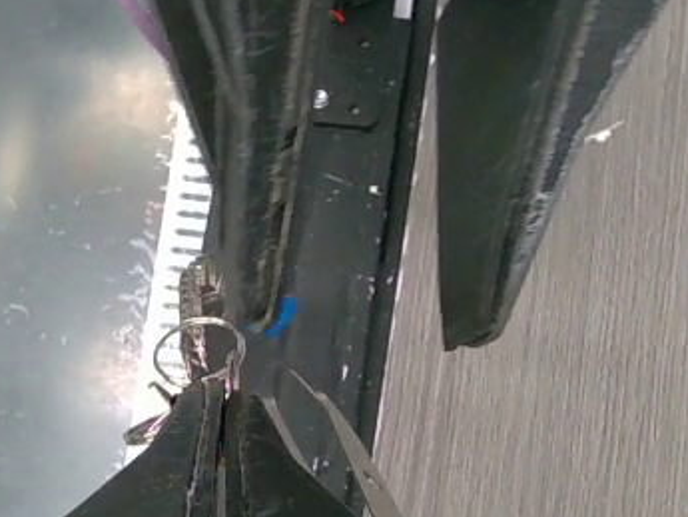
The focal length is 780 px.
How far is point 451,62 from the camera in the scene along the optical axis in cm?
16.6

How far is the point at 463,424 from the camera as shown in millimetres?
437

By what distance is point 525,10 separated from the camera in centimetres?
13.7

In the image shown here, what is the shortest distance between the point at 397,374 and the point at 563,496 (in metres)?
0.109

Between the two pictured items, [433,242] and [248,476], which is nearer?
[248,476]

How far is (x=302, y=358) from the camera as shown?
44.2 centimetres

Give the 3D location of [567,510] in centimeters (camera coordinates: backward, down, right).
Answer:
(-42.9, 13.5, 11.9)

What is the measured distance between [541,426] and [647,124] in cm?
17.7

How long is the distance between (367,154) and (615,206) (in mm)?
138

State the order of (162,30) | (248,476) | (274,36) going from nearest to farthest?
(248,476) → (274,36) → (162,30)

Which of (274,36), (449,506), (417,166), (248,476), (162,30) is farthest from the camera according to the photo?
(417,166)

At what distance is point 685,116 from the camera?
0.463m

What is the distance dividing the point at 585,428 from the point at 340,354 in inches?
5.40

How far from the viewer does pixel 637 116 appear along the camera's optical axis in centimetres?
46.3

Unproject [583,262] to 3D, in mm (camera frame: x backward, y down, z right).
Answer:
(-450, 3, 130)

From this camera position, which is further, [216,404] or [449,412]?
[449,412]

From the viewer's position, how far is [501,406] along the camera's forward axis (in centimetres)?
43.8

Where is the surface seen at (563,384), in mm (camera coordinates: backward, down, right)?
(-440, 69, 118)

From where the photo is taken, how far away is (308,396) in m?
0.439

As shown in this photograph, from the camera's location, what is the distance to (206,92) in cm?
15.4

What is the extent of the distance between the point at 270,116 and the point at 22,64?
1.337ft

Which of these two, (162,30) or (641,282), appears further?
(641,282)
